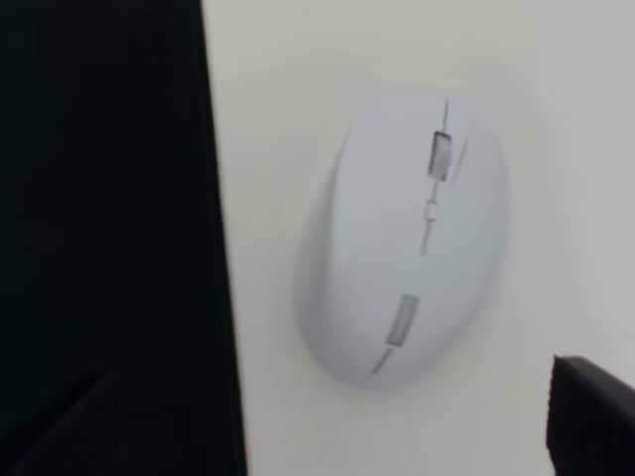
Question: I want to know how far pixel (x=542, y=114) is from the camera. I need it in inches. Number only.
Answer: 8.5

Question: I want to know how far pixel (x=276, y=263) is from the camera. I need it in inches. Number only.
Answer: 7.9

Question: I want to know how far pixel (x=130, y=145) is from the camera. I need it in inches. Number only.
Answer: 7.2

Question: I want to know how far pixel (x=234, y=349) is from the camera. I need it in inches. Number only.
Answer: 8.0

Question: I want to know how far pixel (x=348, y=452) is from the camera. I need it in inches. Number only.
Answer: 8.7

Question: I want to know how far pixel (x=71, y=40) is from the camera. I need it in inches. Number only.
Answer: 6.8

